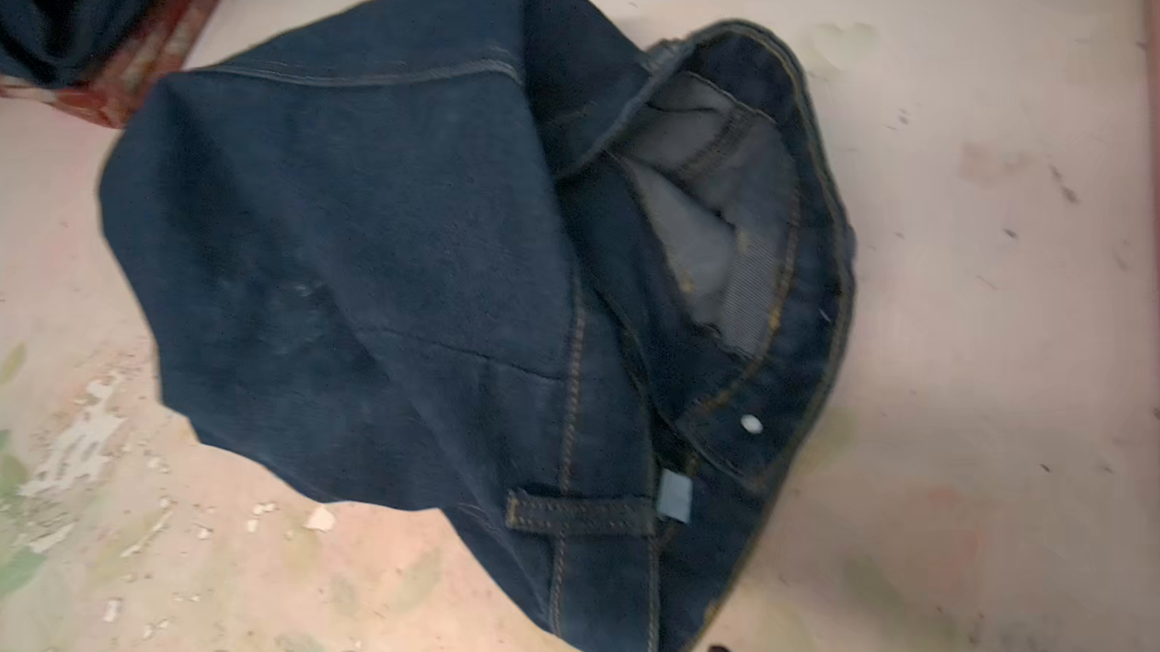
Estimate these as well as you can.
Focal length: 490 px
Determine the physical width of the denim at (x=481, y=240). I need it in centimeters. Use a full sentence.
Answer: Width-wise, the denim at (x=481, y=240) comes in at 33.8 cm.
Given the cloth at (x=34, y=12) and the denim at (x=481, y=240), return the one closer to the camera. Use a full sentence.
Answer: Checking the cloth at (x=34, y=12) against the denim at (x=481, y=240), the one with less depth is the denim.
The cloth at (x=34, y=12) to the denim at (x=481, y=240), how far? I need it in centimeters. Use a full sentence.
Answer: Taking depth into account, the cloth at (x=34, y=12) and the denim at (x=481, y=240) are 37.8 cm apart.
